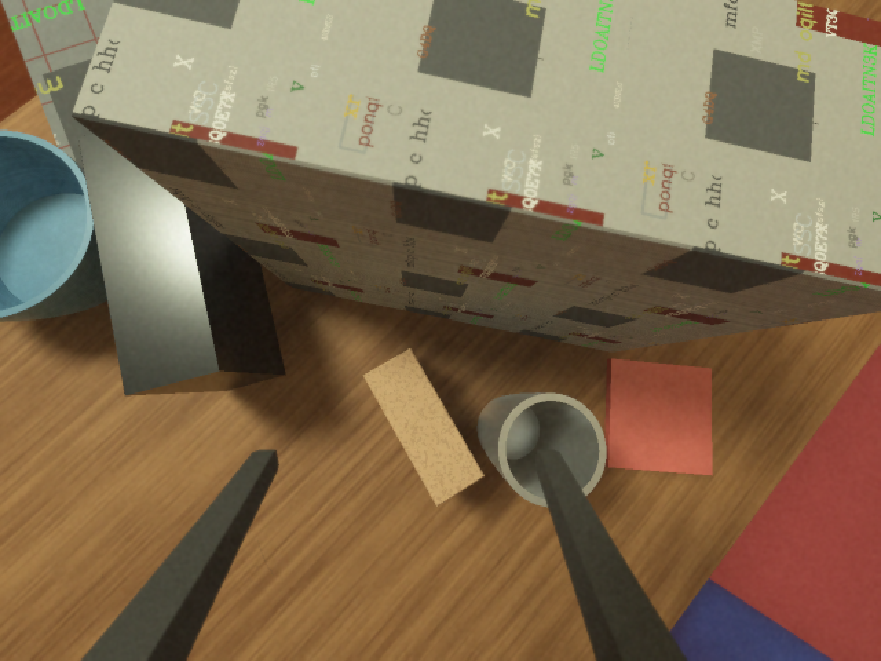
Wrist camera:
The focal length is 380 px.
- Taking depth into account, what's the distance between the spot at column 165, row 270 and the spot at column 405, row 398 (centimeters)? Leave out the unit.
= 13.0
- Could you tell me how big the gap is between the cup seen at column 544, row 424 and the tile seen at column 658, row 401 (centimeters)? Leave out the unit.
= 4.6
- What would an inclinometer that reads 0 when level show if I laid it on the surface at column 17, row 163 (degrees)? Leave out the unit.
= 77
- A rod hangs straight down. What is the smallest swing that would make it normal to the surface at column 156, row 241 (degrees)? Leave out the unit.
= 0
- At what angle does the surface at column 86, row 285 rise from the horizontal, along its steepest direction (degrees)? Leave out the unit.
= 79
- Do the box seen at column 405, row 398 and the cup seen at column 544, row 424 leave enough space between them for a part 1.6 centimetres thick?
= nope
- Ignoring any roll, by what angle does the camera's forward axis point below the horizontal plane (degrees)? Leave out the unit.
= 81
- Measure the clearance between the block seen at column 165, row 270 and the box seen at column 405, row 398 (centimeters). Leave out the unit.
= 6.1
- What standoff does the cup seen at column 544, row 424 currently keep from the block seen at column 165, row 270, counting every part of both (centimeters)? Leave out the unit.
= 13.4
